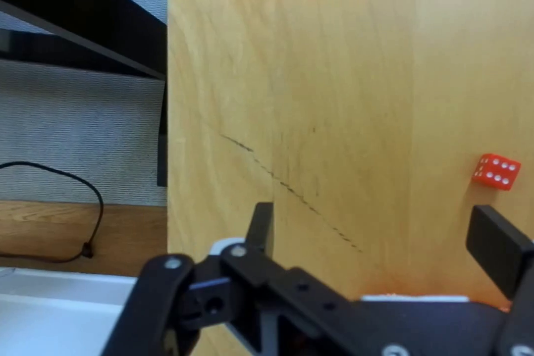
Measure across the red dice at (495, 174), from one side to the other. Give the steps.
True span ≈ 1.6 cm
Opposite edges: (491, 187), (501, 156)
Span in the image = √((501 − 491)² + (187 − 156)²) = 33 px
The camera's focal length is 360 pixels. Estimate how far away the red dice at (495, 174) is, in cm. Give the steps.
Depth = focal length × true span ÷ span in the image = 360 × 1.6 ÷ 33 = 17.5 cm
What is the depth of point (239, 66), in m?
0.213
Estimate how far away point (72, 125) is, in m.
1.079
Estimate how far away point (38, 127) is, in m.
1.093
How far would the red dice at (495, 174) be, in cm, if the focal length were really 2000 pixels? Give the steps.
Depth = focal length × true span ÷ span in the image = 2000 × 1.6 ÷ 33 = 97.0 cm
